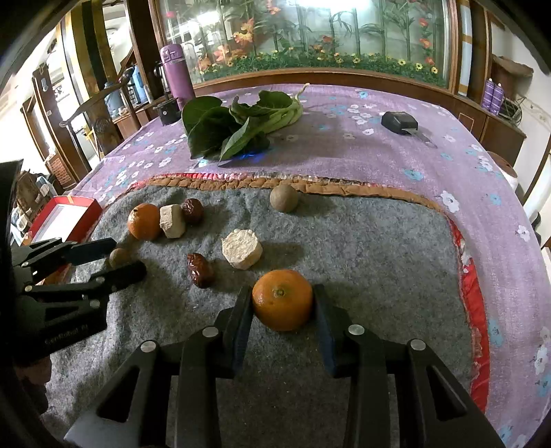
more distant: the spot at pixel (144,329) or the spot at pixel (212,130): The spot at pixel (212,130).
distance between the spot at pixel (164,153) and the spot at pixel (212,130): 14.0 cm.
distant one of the spot at pixel (168,83), the spot at pixel (197,238): The spot at pixel (168,83).
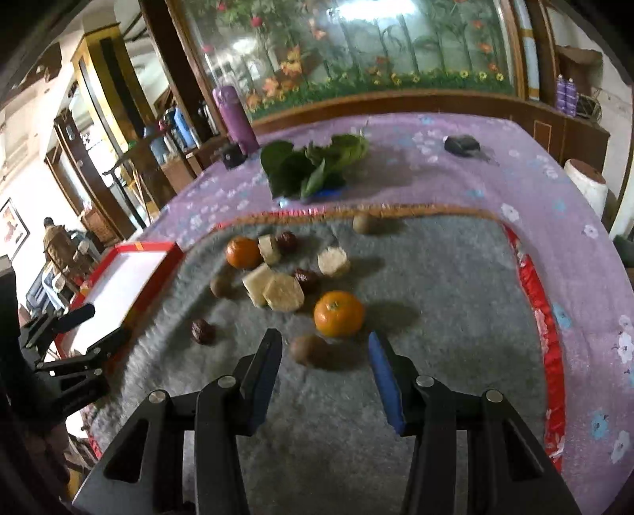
more distant: the spot at pixel (420,197) or the spot at pixel (172,180): The spot at pixel (172,180).
distance between the spot at pixel (234,241) and the spot at pixel (172,180): 171.2 cm.
distant one of the spot at pixel (421,80), the spot at pixel (428,332): The spot at pixel (421,80).
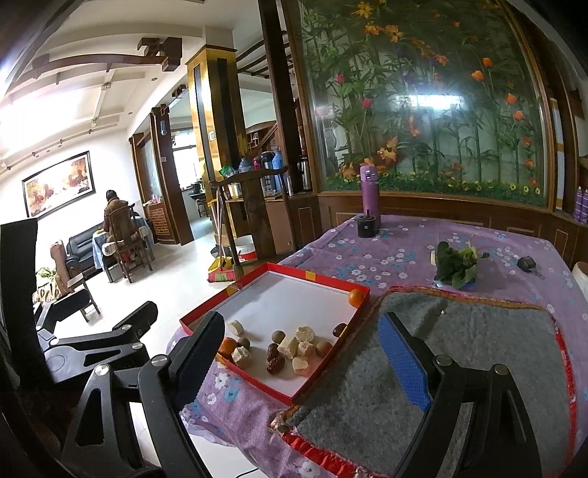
more distant: the spot at pixel (140,164) or the spot at pixel (218,111): The spot at pixel (140,164).
distance between the spot at pixel (140,164) and the spot at pixel (441,167): 517.2 cm.
distant one of the spot at pixel (319,352), the spot at pixel (109,292): The spot at pixel (109,292).
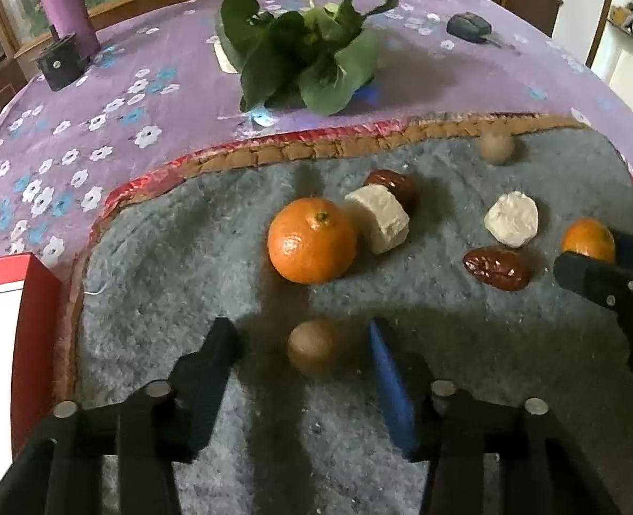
more distant: the spot at pixel (250,134) or the spot at pixel (514,195): The spot at pixel (250,134).
distance between the spot at pixel (514,195) and the spot at pixel (149,195): 18.7 cm.
distant one of the spot at pixel (54,309), the spot at pixel (89,392): The spot at pixel (54,309).
